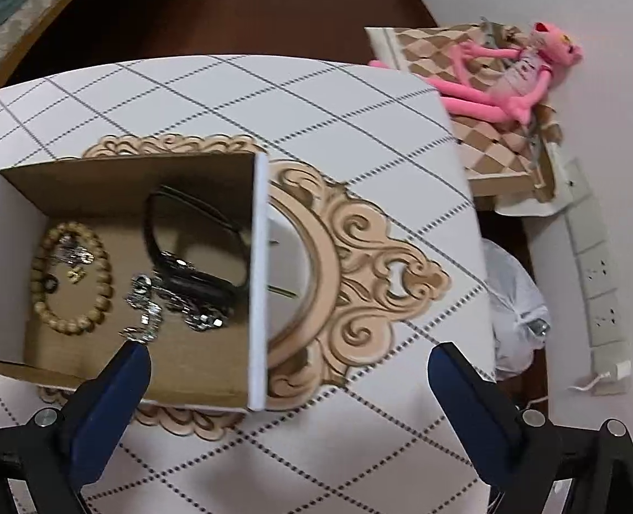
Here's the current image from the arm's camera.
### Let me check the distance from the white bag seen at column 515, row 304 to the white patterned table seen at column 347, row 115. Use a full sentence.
From the white bag seen at column 515, row 304 to the white patterned table seen at column 347, row 115 it is 46.5 centimeters.

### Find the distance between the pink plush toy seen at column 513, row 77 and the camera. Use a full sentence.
Seen from the camera, the pink plush toy seen at column 513, row 77 lies at a depth of 52.8 centimeters.

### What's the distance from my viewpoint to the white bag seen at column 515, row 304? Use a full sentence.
From the lens, the white bag seen at column 515, row 304 is about 52.8 centimeters away.

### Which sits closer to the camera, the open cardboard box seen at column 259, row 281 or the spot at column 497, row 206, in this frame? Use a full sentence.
The open cardboard box seen at column 259, row 281 and the spot at column 497, row 206 differ in depth, and the closer of them is the open cardboard box seen at column 259, row 281.

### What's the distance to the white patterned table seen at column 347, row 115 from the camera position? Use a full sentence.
The camera sees the white patterned table seen at column 347, row 115 at a depth of 26.6 centimeters.

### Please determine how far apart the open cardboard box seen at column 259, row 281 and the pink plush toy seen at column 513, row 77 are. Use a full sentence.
The open cardboard box seen at column 259, row 281 and the pink plush toy seen at column 513, row 77 sit about 68.0 centimeters from each other.

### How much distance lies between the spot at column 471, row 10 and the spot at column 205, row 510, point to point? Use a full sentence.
A string stretched from the spot at column 471, row 10 to the spot at column 205, row 510 would measure 120.0 centimeters.

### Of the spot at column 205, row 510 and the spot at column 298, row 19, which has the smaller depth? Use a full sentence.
Of the spot at column 205, row 510 and the spot at column 298, row 19, nearest the camera position is the spot at column 205, row 510.

